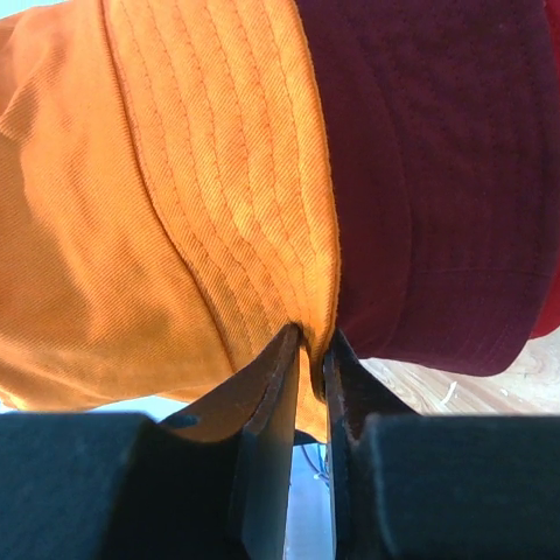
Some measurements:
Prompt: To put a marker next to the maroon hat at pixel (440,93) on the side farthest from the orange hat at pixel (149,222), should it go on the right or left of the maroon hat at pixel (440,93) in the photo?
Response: Right

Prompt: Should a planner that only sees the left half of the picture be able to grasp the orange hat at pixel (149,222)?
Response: Yes

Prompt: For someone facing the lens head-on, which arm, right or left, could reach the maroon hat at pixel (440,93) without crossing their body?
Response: Left

